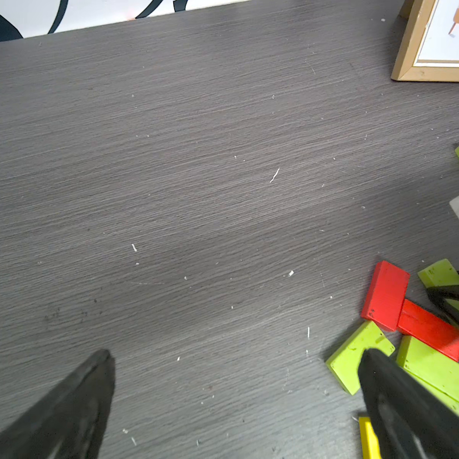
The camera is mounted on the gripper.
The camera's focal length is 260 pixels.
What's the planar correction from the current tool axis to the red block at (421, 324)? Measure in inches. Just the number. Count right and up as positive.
7.2, -4.3
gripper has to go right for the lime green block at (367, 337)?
yes
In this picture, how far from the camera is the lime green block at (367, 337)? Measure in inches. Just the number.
9.6
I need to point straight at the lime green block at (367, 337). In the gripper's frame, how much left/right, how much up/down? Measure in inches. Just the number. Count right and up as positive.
5.0, -4.5
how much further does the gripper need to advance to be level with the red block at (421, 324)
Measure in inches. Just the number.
4.6
